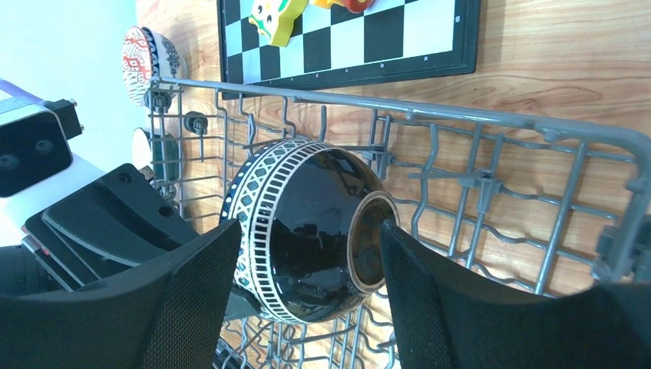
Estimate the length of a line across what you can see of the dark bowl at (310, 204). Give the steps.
Actual size ~ 9.3 cm
Edge pixels: (284, 321), (326, 144)
Apparent size = sqrt((326 - 284)**2 + (321 - 144)**2) = 182 px
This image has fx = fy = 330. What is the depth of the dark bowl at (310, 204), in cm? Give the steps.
Depth = focal length * actual size / apparent size = 330 * 9.3 / 182 = 16.9 cm
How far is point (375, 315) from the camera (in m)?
0.306
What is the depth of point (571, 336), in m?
0.040
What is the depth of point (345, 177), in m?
0.167
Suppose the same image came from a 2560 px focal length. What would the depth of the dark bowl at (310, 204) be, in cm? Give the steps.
Depth = focal length * actual size / apparent size = 2560 * 9.3 / 182 = 130.8 cm
